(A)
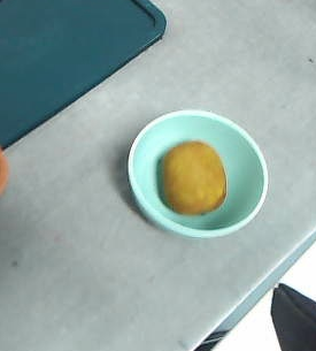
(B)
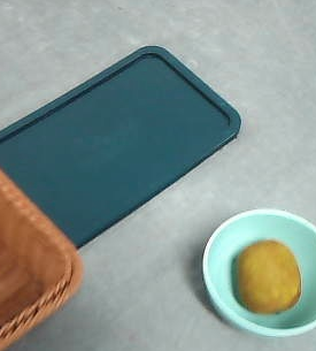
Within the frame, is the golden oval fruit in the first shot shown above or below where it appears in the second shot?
above
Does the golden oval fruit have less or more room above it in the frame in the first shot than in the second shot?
less
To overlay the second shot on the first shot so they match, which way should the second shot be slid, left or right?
left
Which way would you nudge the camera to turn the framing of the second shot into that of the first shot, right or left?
right
